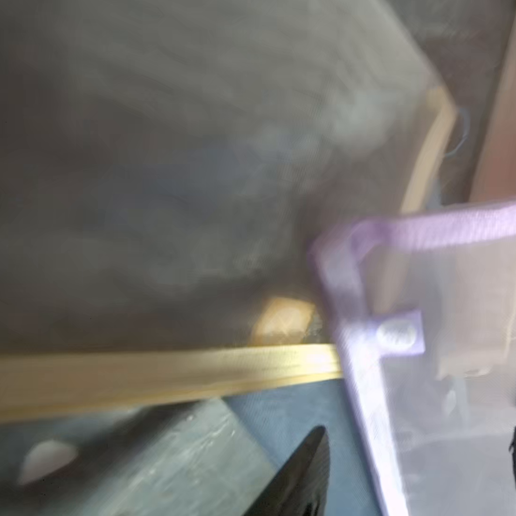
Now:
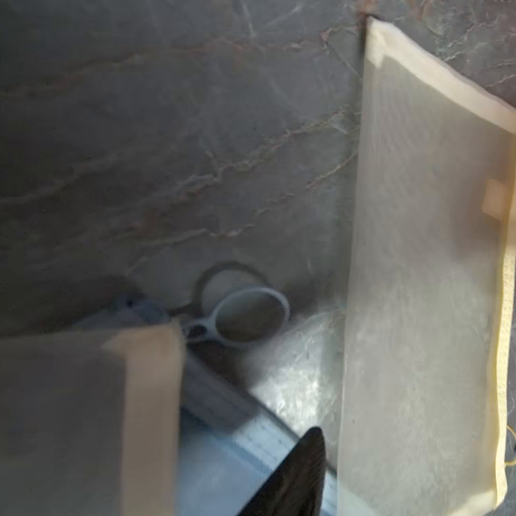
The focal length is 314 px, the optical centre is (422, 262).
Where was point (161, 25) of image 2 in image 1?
out of view
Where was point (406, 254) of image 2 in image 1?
[500, 149]
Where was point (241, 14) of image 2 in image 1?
out of view
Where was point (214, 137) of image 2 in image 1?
[459, 5]
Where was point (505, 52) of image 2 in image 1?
out of view
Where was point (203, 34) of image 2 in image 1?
out of view
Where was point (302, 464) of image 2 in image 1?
on the gripper
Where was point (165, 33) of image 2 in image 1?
out of view
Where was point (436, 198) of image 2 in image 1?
out of view
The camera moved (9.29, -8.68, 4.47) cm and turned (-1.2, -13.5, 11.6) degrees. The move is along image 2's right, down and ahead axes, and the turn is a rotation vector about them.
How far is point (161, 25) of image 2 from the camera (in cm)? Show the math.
Same point in image 1: out of view, so can't triangulate
Estimated depth: about 8.8 cm
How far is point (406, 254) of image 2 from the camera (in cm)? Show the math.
Same point in image 1: (500, 149)
Lens distortion: small, but non-square pixels can throw off triangulation
Estimated depth: about 15.1 cm
